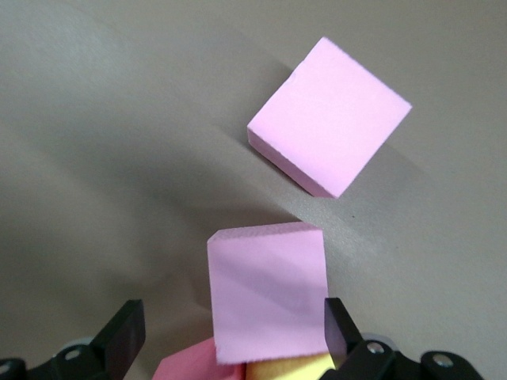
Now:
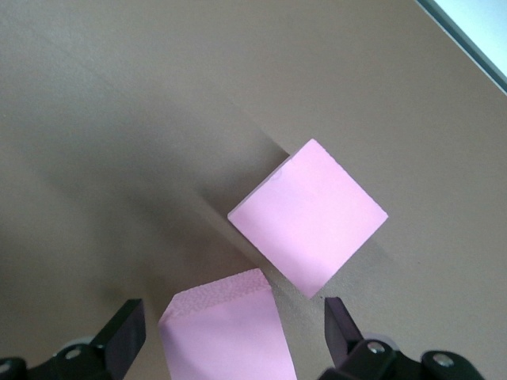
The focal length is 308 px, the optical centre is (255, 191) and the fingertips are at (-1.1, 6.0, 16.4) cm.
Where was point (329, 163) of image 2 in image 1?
[344, 59]
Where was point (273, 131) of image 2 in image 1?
[282, 54]
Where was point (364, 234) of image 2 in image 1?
[387, 127]
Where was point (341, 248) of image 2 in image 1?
[365, 143]
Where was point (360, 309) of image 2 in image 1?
[395, 226]
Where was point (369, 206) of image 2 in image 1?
[390, 98]
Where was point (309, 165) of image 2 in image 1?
[322, 64]
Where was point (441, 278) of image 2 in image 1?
[479, 186]
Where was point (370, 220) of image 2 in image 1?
[393, 112]
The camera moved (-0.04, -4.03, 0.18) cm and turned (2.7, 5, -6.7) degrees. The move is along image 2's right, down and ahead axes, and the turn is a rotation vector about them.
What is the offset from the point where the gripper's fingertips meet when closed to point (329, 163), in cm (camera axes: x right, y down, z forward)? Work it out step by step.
In image 1: (344, 59)
Lens distortion: small
Without the rotation = (344, 59) rotated by (-2.7, -5, 6.7) degrees = (328, 88)
Parallax in y = 88 - 163 = -75 px
Pixels from centre = 88 - 191 = -103 px
Depth = (focal length × move down - pixels from centre × move ahead) / parallax = (308 × (-4.03) - (-103) × 0.18) / (-75) = (-1241.24 - (-18.54)) / (-75) = -1222.7 / (-75) = 16.3 cm
Right of the camera = (x - centre x) × depth / focal length = (329 - 255) × 16.3 / 308 = 3.9 cm
Down from the camera = (y - centre y) × depth / focal length = (163 - 191) × 16.3 / 308 = -1.5 cm
From the fingertips = (right, down, depth) - fingertips = (3.9, -1.5, 16.3) - (-1.1, 6.0, 16.4) = (5.0, -7.5, -0.1) cm
Between the fingers? no
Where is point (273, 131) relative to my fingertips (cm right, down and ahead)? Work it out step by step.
In image 1: (282, 54)
Lens distortion: small
Without the rotation = (282, 54) rotated by (-2.7, -5, 6.7) degrees = (269, 74)
Parallax in y = 74 - 131 = -57 px
Pixels from centre = 74 - 191 = -117 px
Depth = (focal length × move down - pixels from centre × move ahead) / parallax = (308 × (-4.03) - (-117) × 0.18) / (-57) = (-1241.24 - (-21.06)) / (-57) = -1220.18 / (-57) = 21.4 cm
Right of the camera = (x - centre x) × depth / focal length = (273 - 255) × 21.4 / 308 = 1.3 cm
Down from the camera = (y - centre y) × depth / focal length = (131 - 191) × 21.4 / 308 = -4.2 cm
From the fingertips = (right, down, depth) - fingertips = (1.3, -4.2, 21.4) - (-1.1, 6.0, 16.4) = (2.4, -10.2, 5.0) cm
Between the fingers? no
